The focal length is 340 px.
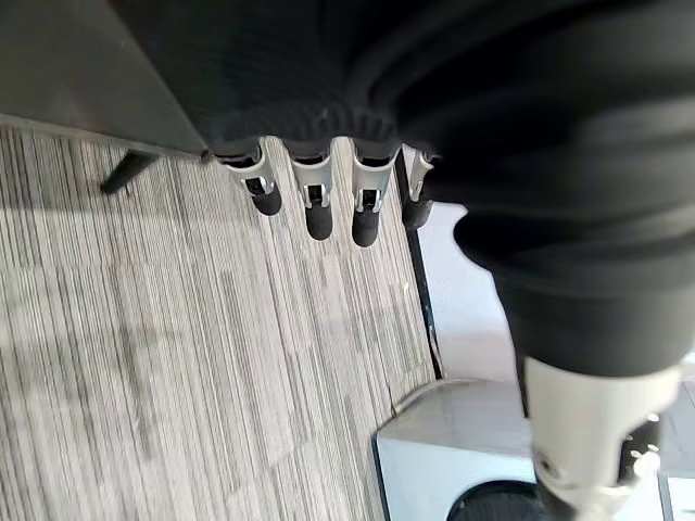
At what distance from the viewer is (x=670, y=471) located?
62.1cm

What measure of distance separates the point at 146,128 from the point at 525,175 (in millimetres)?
430

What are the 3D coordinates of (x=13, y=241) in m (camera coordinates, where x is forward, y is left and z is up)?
(0.497, 0.502, 0.057)

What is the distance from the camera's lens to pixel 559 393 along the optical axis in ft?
0.232

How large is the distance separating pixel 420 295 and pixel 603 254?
1.376 m

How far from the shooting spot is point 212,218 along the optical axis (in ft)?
2.488

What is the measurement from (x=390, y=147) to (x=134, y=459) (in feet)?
2.205

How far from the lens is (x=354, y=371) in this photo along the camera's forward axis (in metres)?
1.016

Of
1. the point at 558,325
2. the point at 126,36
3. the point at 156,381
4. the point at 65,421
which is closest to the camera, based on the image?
the point at 558,325

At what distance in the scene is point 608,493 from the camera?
8.0 cm

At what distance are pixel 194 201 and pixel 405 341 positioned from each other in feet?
2.800

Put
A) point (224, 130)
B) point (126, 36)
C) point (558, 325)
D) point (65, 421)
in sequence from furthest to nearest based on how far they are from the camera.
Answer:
point (65, 421)
point (126, 36)
point (224, 130)
point (558, 325)

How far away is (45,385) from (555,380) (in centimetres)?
66.2

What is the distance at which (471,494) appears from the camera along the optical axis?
816 mm

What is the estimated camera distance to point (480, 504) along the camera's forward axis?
80.1 centimetres

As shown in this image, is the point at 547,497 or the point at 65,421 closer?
the point at 547,497

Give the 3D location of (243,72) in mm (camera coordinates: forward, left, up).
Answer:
(66, 22, 40)

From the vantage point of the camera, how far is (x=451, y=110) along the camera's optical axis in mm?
54

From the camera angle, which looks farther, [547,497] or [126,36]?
[126,36]

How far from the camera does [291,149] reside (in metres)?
0.124

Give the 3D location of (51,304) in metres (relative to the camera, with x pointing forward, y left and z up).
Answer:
(0.516, 0.461, -0.037)

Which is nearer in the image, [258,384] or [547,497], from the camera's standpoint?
[547,497]

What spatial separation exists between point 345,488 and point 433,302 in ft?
2.419
